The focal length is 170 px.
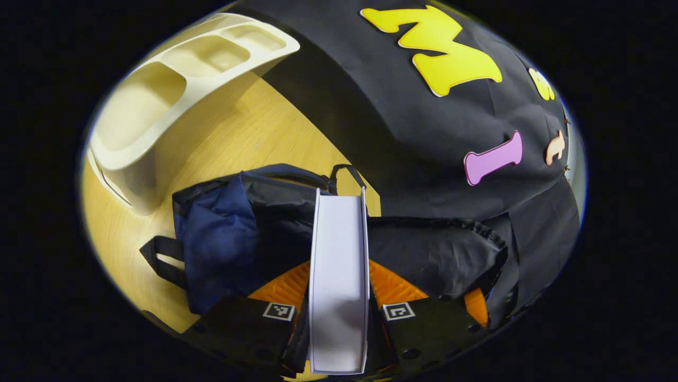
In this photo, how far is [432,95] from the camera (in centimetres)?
29.6

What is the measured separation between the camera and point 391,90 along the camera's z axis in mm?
310

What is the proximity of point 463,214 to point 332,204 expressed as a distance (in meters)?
0.58

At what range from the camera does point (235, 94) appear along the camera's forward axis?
24.3 cm

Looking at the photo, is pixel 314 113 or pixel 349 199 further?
pixel 314 113

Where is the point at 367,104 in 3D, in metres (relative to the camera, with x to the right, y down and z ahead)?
(0.069, -0.238, 0.342)

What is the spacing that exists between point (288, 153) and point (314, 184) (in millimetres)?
93

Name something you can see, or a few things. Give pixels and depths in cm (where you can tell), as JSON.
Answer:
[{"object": "book", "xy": [339, 276], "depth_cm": 9.6}, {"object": "schoolbag", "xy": [222, 239]}]

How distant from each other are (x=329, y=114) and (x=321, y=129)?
61mm

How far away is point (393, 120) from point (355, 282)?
39.5cm

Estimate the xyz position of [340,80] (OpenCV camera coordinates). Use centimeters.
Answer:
(0.4, -28.8, 29.8)

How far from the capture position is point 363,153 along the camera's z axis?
481mm

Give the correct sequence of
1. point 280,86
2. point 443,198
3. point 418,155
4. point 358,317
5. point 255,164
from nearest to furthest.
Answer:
point 358,317 < point 255,164 < point 280,86 < point 418,155 < point 443,198

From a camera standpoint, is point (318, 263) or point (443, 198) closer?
point (318, 263)

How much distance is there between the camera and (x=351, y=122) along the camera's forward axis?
15.52 inches

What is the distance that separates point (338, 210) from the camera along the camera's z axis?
12.6cm

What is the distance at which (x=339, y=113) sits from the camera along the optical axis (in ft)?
1.23

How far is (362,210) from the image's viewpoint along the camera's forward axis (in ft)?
0.41
